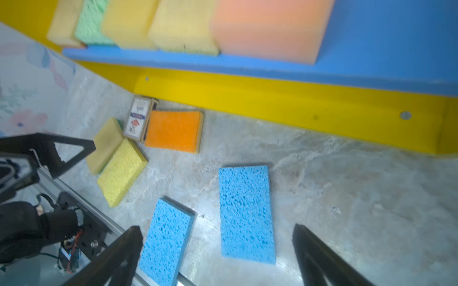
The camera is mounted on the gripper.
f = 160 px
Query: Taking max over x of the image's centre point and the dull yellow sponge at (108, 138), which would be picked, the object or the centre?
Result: the centre
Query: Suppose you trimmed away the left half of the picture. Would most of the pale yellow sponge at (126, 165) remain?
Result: no
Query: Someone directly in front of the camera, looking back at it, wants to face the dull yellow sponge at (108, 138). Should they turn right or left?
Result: right
